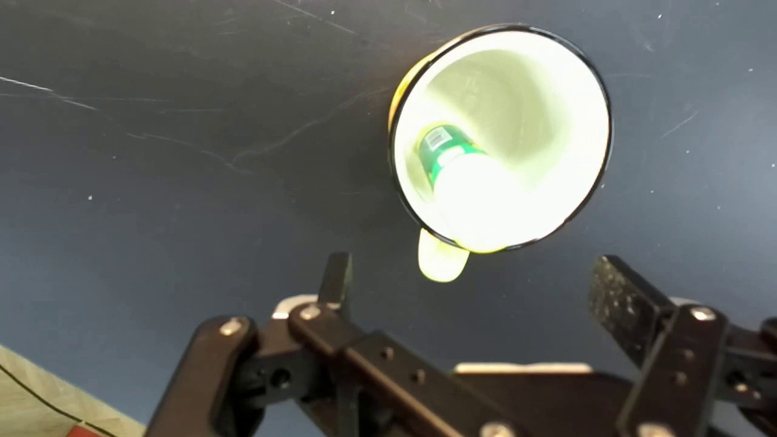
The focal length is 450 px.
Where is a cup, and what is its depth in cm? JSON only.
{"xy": [508, 84], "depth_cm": 25.6}
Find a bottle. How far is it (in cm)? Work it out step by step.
Pixel: (476, 190)
Edge pixels: (434, 201), (506, 170)
Size in pixels = sqrt((506 - 434)^2 + (201 - 170)^2) = 78 px
True size ≈ 3.0 cm
Depth = focal length * true size / size in pixels = 450 * 3.0 / 78 = 17.3 cm
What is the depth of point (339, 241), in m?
0.29
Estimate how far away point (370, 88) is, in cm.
25.8
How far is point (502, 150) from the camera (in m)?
0.27
